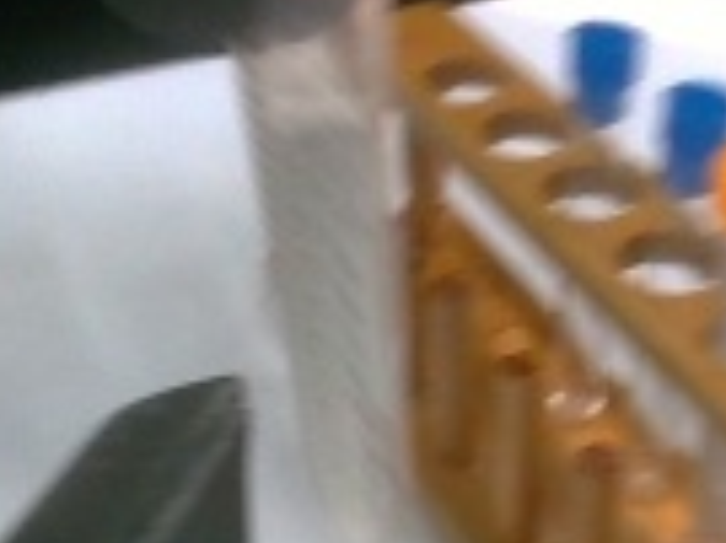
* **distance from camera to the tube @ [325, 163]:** 13.7 centimetres
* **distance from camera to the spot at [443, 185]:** 35.9 centimetres
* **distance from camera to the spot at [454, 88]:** 32.9 centimetres
